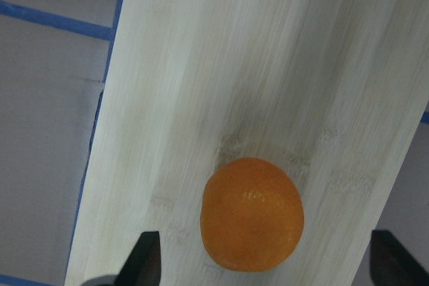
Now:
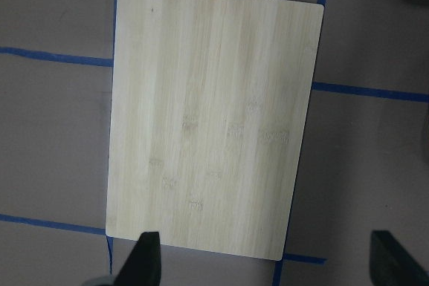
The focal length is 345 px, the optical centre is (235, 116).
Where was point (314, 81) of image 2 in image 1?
[427, 110]
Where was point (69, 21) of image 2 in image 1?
out of view
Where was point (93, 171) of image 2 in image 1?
[54, 203]
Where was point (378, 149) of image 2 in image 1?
out of view
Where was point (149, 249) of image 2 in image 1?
on the gripper
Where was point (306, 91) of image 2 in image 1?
[414, 122]
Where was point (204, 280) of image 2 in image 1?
out of view
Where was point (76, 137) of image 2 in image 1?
[33, 146]
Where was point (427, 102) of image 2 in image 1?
out of view
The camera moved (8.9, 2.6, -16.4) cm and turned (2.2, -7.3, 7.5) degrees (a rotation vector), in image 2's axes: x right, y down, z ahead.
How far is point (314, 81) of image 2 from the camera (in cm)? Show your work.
Same point in image 1: (427, 110)
Lens distortion: small
With the camera's turn undone = (427, 110) rotated by (-2.2, 7.3, -7.5) degrees = (487, 93)
Shift in x = 487 − 314 = 173 px
Pixels from centre = 487 − 235 = 252 px
Depth = (focal length × move right − pixels from centre × move ahead) / shift = (345 × 8.9 − 252 × (-16.4)) / 173 = (3070.5 − (-4132.8)) / 173 = 7203.3 / 173 = 41.6 cm
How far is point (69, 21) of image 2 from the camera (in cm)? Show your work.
Same point in image 1: out of view, so can't triangulate
Depth by eye ≈ 42.5 cm
